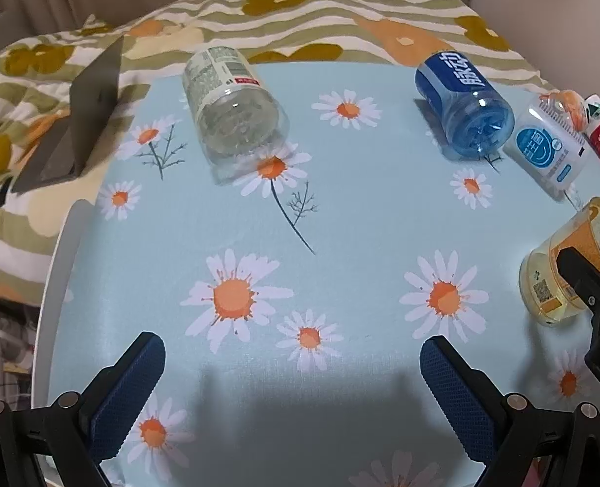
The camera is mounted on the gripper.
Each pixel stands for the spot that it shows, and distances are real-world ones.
how far is it the spot at pixel (219, 197) to the spot at pixel (388, 3)
Reply in plain English. 109.6 centimetres
Distance from camera: which is greater, the spot at pixel (346, 336) or the spot at pixel (388, 3)? Reply in plain English. It would be the spot at pixel (388, 3).
What's the z-distance of the spot at pixel (219, 197) from the camera? Reply in plain English. Around 21.3 centimetres.
I want to know how far the spot at pixel (195, 469) is from the camera. Reply in plain English. Maybe 13.0 centimetres.
Are the camera and the spot at pixel (331, 468) less than 30 centimetres apart? True or false? True.
I need the actual distance from the spot at pixel (195, 469) to the spot at pixel (230, 16), not the on-screen one. Reply in plain English. About 109.0 centimetres, straight-line.
For this photo, is the spot at pixel (230, 16) or the spot at pixel (347, 257) closer to the camera? Reply in plain English. The spot at pixel (347, 257) is nearer.
Give me the direct distance from the spot at pixel (347, 257) to the spot at pixel (331, 468). Reply in plain English. About 12.9 centimetres.
